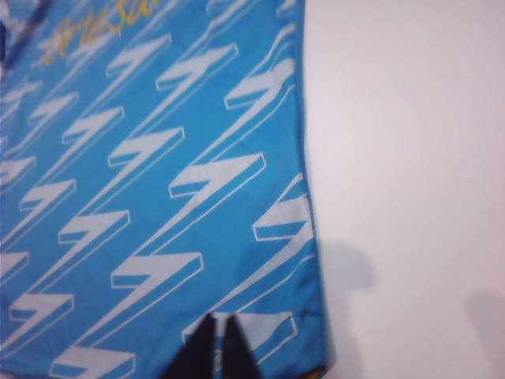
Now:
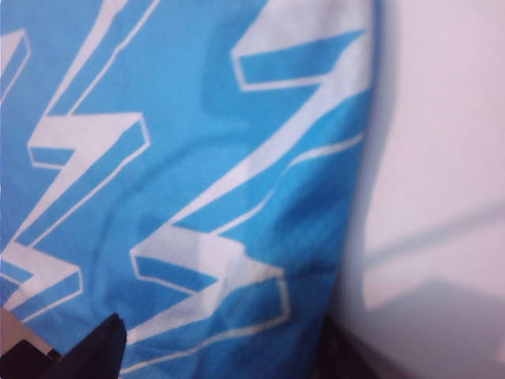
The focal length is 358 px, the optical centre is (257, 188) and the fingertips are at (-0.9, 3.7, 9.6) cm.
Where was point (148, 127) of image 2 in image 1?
[204, 259]
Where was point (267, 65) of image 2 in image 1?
[268, 231]
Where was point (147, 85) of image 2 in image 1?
[207, 239]
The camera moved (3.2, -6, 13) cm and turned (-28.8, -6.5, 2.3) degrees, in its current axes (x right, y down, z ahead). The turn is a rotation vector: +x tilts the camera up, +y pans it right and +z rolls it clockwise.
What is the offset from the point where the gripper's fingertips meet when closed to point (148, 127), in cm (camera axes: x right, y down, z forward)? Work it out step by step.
Match in image 1: (204, 259)
Lens distortion: small
With the camera's turn undone = (204, 259) rotated by (28.8, 6.5, -2.3) degrees = (244, 76)
Shift in x = 244 - 148 = 96 px
Pixels from centre = 244 - 257 = -13 px
Depth = (focal length * move right - pixels from centre * move ahead) / shift = (358 * 3.2 - (-13) * 13) / 96 = (1145.6 - (-169)) / 96 = 1314.6 / 96 = 13.7 cm
Right of the camera = (x - centre x) * depth / focal length = (148 - 257) * 13.7 / 358 = -4.2 cm
Down from the camera = (y - centre y) * depth / focal length = (127 - 188) * 13.7 / 358 = -2.3 cm
Offset = (right, down, depth) - fingertips = (-4.2, -2.3, 13.7) - (-0.9, 3.7, 9.6) = (-3.3, -6.0, 4.1) cm
Between the fingers? no
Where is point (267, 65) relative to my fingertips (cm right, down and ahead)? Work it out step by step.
Match in image 1: (268, 231)
Lens distortion: small
With the camera's turn undone = (268, 231) rotated by (28.8, 6.5, -2.3) degrees = (310, 42)
Shift in x = 310 - 267 = 43 px
Pixels from centre = 310 - 257 = 53 px
Depth = (focal length * move right - pixels from centre * move ahead) / shift = (358 * 3.2 - 53 * 13) / 43 = (1145.6 - 689) / 43 = 456.6 / 43 = 10.6 cm
Right of the camera = (x - centre x) * depth / focal length = (267 - 257) * 10.6 / 358 = 0.3 cm
Down from the camera = (y - centre y) * depth / focal length = (65 - 188) * 10.6 / 358 = -3.6 cm
Offset = (right, down, depth) - fingertips = (0.3, -3.6, 10.6) - (-0.9, 3.7, 9.6) = (1.2, -7.3, 1.0) cm
Between the fingers? no
